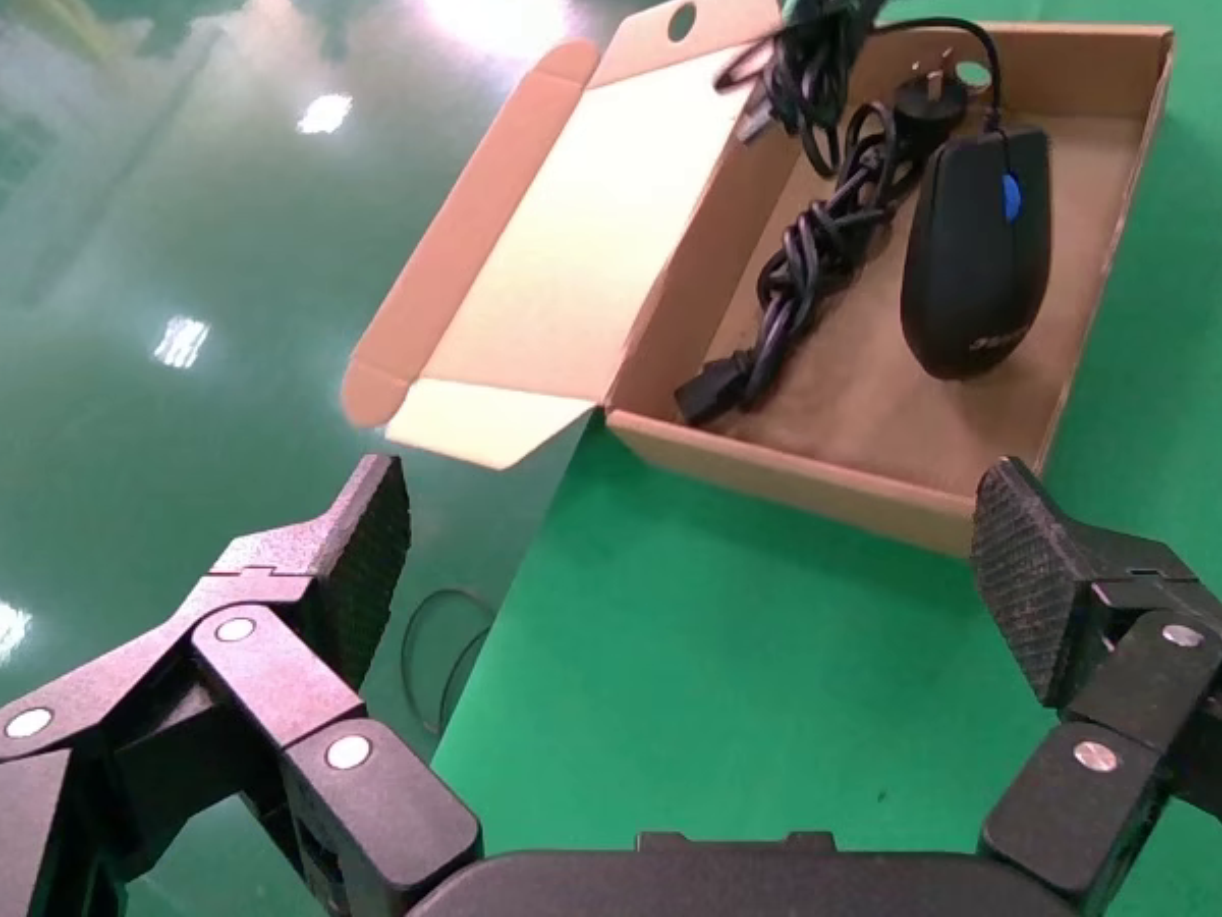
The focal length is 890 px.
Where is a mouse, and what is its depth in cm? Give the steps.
Location: (974, 284)
Edge pixels: (975, 137), (975, 375)
Apparent size = 375 - 137 = 238 px
Actual size ~ 8.9 cm
Depth = focal length * actual size / apparent size = 890 * 8.9 / 238 = 33.3 cm
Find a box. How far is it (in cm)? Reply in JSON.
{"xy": [573, 294], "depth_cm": 46.5}
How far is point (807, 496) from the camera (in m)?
0.367
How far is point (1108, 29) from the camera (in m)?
0.367
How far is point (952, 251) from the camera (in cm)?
31.7
